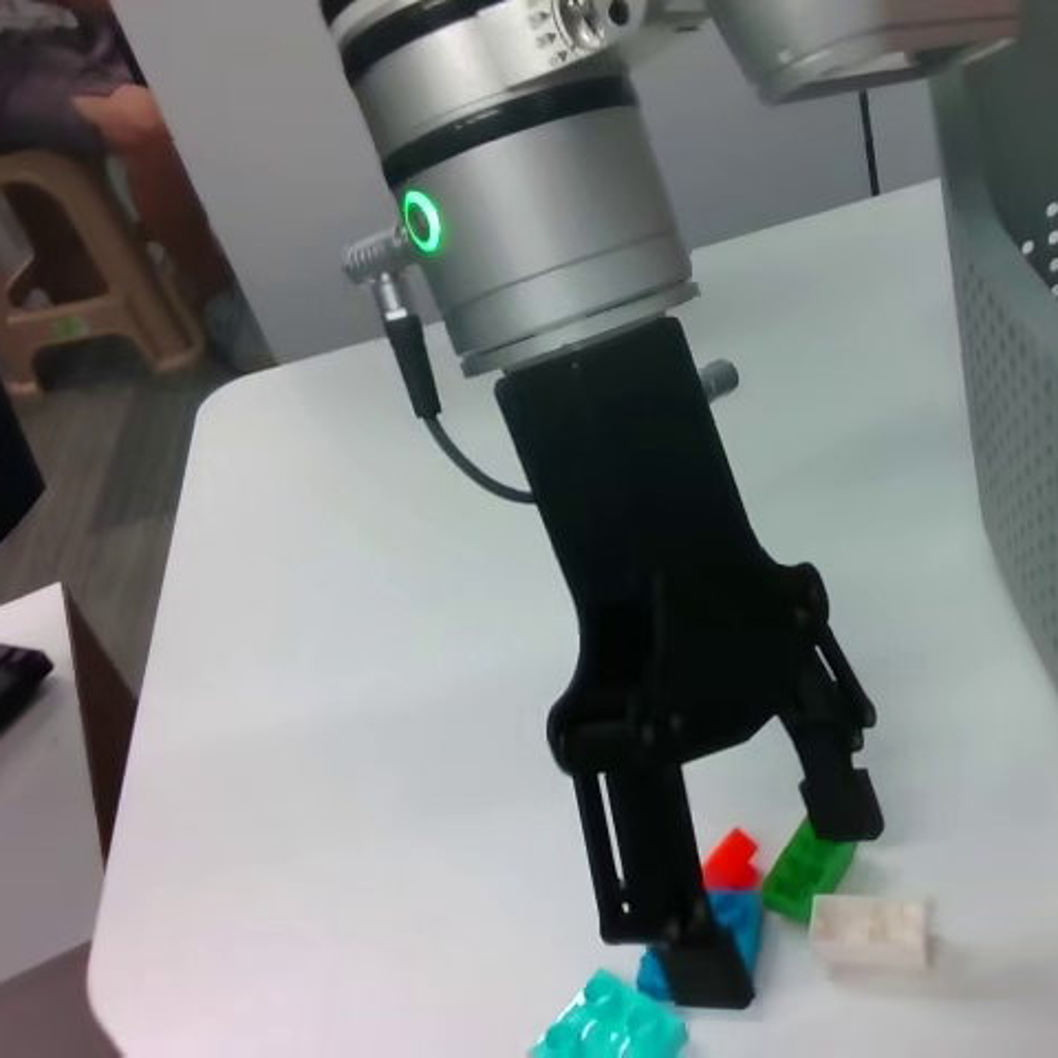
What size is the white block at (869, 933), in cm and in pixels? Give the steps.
Physical size ≈ 3.4 cm
Edges: (810, 933), (933, 933)
Size in pixels = 933 - 810 = 123 px
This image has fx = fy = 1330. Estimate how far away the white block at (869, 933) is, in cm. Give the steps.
Distance = focal length * physical size / size in pixels = 1330 * 3.4 / 123 = 36.8 cm
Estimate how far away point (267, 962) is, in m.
0.415
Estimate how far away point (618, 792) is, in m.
0.310
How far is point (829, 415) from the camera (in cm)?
58.1
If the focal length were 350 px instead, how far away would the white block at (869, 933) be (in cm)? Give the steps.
Distance = focal length * physical size / size in pixels = 350 * 3.4 / 123 = 9.7 cm
